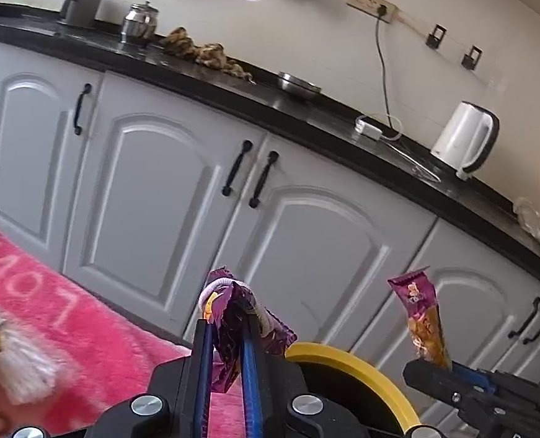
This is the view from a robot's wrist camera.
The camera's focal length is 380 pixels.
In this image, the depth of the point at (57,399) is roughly 23.6 cm.
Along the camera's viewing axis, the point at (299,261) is 83.6 cm out.
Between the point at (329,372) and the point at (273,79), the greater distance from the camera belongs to the point at (273,79).
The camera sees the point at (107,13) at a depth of 122.8 cm.
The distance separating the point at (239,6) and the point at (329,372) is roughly 117.2 cm.
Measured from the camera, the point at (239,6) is 117.3 cm away.
